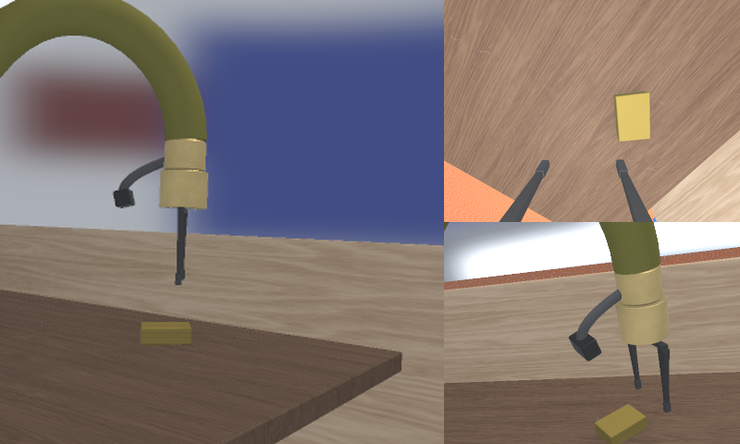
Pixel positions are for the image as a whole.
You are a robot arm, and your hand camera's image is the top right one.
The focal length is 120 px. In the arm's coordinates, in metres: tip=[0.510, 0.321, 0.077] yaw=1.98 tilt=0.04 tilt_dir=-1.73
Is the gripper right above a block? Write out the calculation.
Block: at (632, 115)
Going straight down, the gripper lands at: (588, 127)
Offset right in the image ≈ 0.071 m
Offset up in the image ≈ 0.030 m
Image right, in the arm's axes = (cos(yaw), sin(yaw)) = (cos(1.98), sin(1.98)) = (-0.398, 0.917)
Image up, in the arm's axes = (-sin(yaw), cos(yaw)) = (-0.917, -0.398)
Move = offset right · image right + offset up · image up = 0.071 · (-0.398, 0.917) + 0.030 · (-0.917, -0.398) = (-0.056, 0.053) m
Target = tip + move = (0.510, 0.321) + (-0.056, 0.053) = (0.454, 0.374) m
Length of the move = √((-0.056)² + 0.053²) = 0.077 m
Lined up (within 0.02 m)? 0.077 ≥ 0.02, so no
